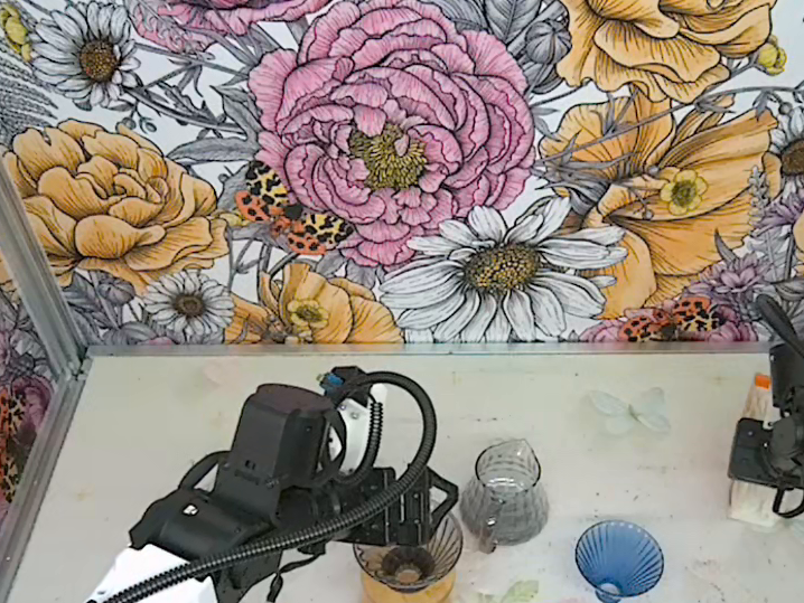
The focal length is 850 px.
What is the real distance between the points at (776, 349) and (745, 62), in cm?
35.3
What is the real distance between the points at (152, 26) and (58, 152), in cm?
21.1
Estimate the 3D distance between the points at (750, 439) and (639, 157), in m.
0.378
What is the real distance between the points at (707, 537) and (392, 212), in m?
0.572
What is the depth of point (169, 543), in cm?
54.6
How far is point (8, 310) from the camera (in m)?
1.120
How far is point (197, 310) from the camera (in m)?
1.225
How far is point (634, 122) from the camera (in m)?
1.011
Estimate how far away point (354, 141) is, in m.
1.028
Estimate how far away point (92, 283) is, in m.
1.193
